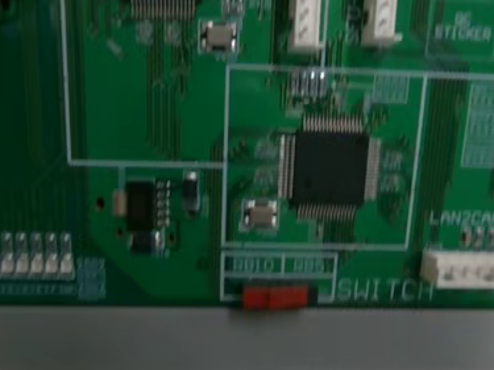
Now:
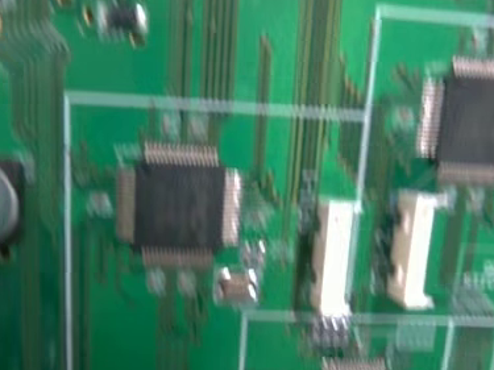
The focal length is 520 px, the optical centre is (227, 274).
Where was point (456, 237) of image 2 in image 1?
out of view
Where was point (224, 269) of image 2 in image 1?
[207, 20]
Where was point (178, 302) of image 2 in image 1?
[165, 54]
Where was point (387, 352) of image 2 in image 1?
[364, 106]
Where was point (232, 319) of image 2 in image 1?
[216, 71]
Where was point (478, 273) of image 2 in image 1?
[450, 24]
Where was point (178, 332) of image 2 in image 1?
[166, 84]
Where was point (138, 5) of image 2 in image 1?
out of view
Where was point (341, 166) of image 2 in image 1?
out of view
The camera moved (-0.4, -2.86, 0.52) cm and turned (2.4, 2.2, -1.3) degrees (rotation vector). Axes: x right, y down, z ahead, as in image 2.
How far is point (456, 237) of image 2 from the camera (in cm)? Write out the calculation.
Match in image 1: out of view, so can't triangulate
Depth ≈ 6.2 cm
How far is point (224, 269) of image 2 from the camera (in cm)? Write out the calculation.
Match in image 1: (207, 20)
Lens distortion: small
With the camera's turn undone = (207, 20) rotated by (-2.4, -2.2, 1.3) degrees = (193, 45)
Shift in y = 45 - 269 = -224 px
Pixels from centre = 45 - 274 = -229 px
Depth = (focal length * move down - pixels from centre * move ahead) / shift = (520 * (-2.86) - (-229) * 0.52) / (-224) = (-1487.2 - (-119.08)) / (-224) = -1368.12 / (-224) = 6.1 cm
